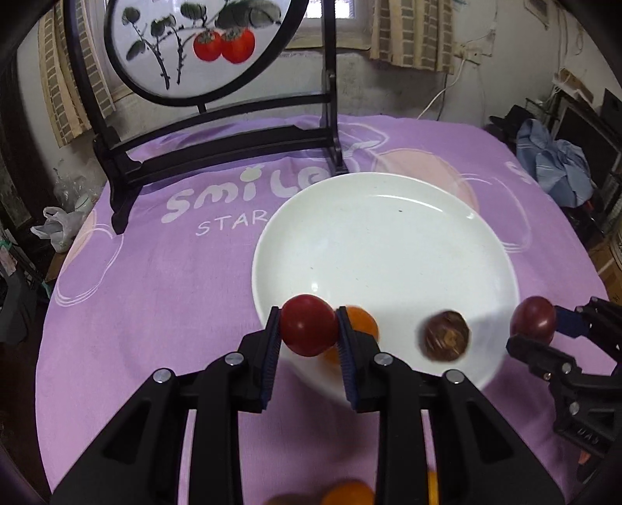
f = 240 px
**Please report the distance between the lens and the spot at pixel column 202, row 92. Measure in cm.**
22.5

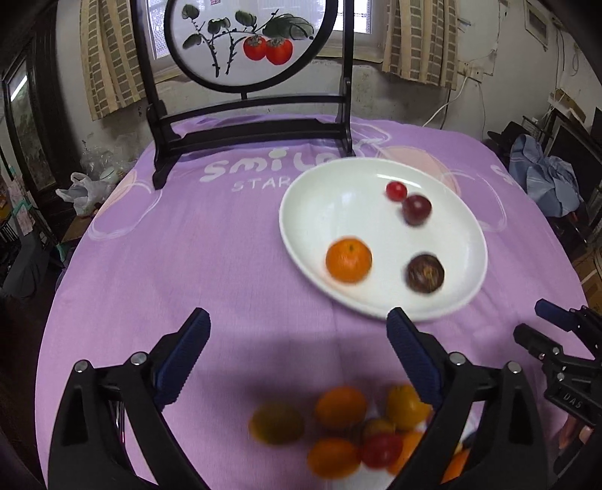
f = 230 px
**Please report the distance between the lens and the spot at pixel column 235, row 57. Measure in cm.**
26.1

